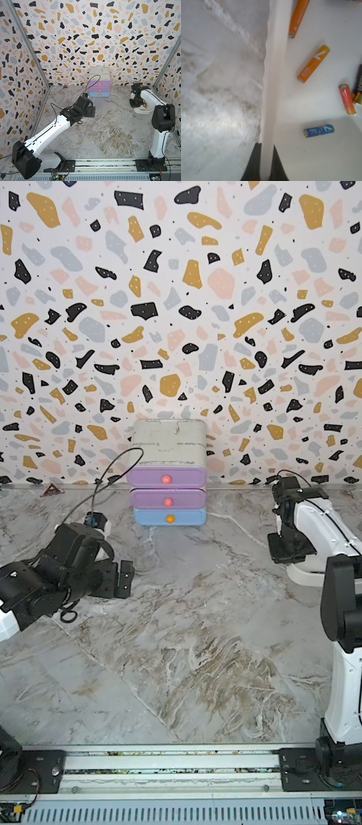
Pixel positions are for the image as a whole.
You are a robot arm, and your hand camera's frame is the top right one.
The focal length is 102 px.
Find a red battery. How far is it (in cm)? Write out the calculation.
Pixel: (347, 99)
Opposite edges: (343, 84), (351, 114)
Size in the image = √((351 − 343)² + (114 − 84)²) = 31 px
Actual size ≈ 4.5 cm
Depth = focal length × actual size / size in the image = 102 × 4.5 / 31 = 14.8 cm
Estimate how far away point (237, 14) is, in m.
0.12
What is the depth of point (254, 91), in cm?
15.3
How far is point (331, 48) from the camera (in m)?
0.12
